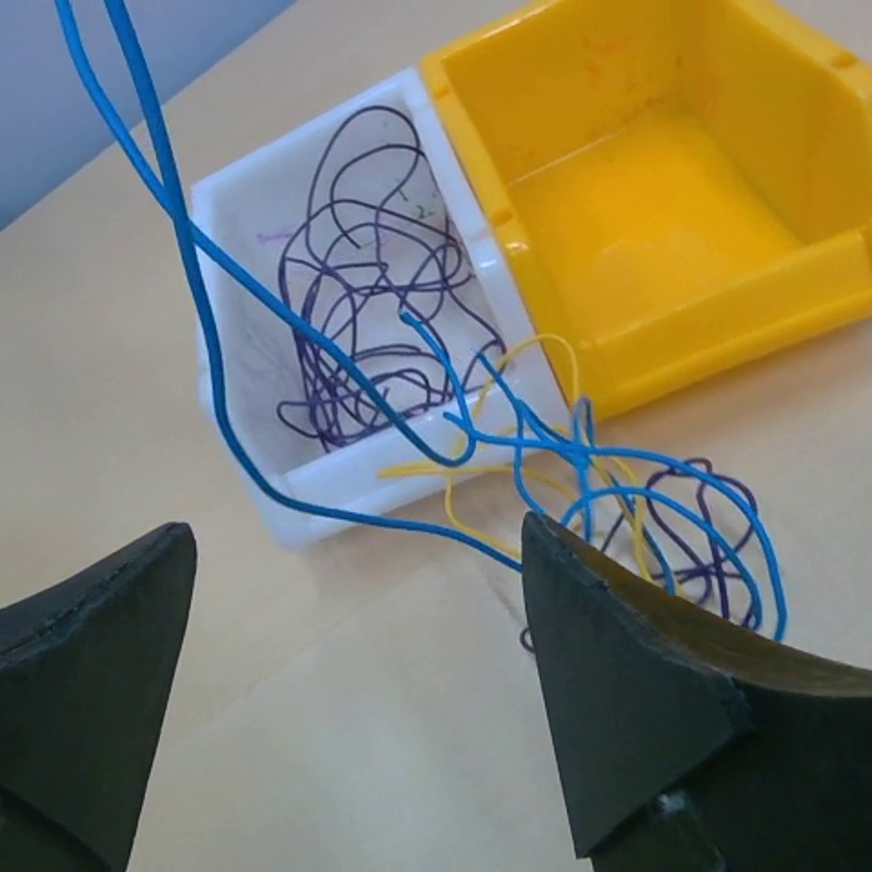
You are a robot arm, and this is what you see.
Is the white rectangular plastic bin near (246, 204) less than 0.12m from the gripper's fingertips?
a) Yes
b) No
b
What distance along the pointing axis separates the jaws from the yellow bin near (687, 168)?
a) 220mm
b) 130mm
a
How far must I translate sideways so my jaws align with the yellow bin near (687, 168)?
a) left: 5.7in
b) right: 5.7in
b
